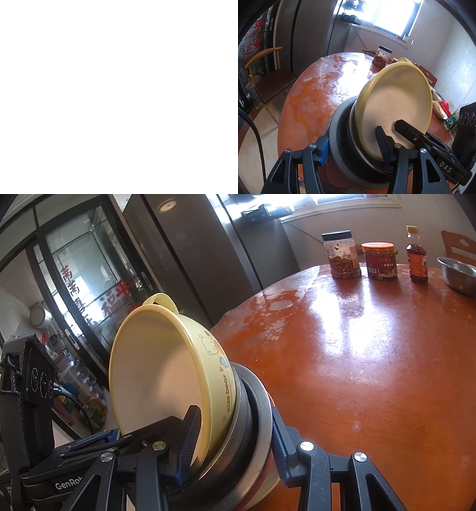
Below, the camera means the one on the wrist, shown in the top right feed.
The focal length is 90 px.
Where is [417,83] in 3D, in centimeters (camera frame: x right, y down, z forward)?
(8.2, -2.7, 9.9)

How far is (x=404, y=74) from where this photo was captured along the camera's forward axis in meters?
0.096

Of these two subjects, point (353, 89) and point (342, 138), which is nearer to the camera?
point (342, 138)

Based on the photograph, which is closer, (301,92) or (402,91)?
(402,91)

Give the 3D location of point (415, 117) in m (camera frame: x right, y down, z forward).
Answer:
(0.094, 0.021, 0.121)

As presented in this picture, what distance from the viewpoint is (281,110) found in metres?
0.869

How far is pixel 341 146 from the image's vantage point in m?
0.092

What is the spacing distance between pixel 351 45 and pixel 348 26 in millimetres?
345

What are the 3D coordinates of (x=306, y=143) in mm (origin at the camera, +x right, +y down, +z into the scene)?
(-92, 73, 141)

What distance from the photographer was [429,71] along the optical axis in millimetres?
1148

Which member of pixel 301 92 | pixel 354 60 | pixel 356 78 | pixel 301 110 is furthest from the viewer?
pixel 354 60

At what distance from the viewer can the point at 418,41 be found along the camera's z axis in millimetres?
894

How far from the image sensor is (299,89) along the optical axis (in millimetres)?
223

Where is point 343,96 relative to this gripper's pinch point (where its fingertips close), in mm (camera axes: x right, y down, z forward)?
(-36, -57, 127)

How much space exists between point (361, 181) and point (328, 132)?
0.066 meters

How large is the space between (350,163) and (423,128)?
0.376 feet

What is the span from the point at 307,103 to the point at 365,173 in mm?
192

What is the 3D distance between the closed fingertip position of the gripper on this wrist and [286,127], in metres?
0.144

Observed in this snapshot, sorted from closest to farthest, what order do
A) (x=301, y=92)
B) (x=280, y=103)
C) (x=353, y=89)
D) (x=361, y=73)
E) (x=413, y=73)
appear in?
(x=413, y=73) < (x=301, y=92) < (x=353, y=89) < (x=361, y=73) < (x=280, y=103)

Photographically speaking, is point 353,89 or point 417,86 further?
point 353,89

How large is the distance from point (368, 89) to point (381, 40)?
139.9 centimetres

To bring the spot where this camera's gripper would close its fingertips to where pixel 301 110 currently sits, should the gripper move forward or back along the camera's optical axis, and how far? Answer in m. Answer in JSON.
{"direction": "forward", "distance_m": 0.053}

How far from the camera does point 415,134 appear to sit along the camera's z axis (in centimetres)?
9.4

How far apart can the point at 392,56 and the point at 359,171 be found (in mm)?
1486

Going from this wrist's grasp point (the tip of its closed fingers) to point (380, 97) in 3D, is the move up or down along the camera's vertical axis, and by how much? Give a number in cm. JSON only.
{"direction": "up", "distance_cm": 4.4}

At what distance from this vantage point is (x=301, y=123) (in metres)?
0.164

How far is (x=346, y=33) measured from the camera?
3.256 ft
